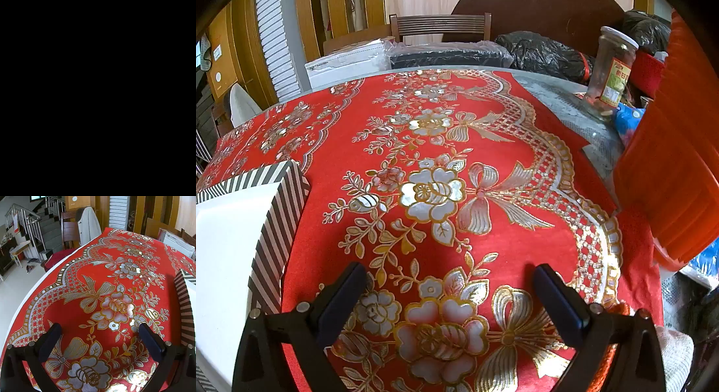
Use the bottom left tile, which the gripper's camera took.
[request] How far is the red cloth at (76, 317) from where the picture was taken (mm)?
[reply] Depth: 123mm.
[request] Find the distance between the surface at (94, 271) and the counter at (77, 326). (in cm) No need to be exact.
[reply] About 11cm, straight-line.
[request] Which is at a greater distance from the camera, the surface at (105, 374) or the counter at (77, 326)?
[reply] The counter at (77, 326) is farther.
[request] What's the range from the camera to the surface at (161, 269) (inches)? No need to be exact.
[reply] 8in.
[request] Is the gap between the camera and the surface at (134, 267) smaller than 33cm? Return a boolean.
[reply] True
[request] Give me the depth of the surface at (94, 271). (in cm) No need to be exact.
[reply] 18cm.
